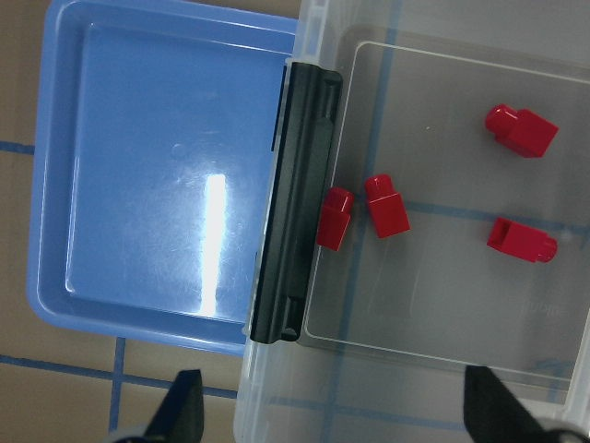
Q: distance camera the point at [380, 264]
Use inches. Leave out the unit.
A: 17.9
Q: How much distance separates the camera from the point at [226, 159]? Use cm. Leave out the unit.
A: 44.3
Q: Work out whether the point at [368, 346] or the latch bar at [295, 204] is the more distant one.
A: point at [368, 346]
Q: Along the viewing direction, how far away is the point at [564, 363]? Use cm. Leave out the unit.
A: 46.6
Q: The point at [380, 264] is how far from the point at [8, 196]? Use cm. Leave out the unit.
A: 40.4
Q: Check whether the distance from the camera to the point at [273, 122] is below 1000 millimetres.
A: Yes
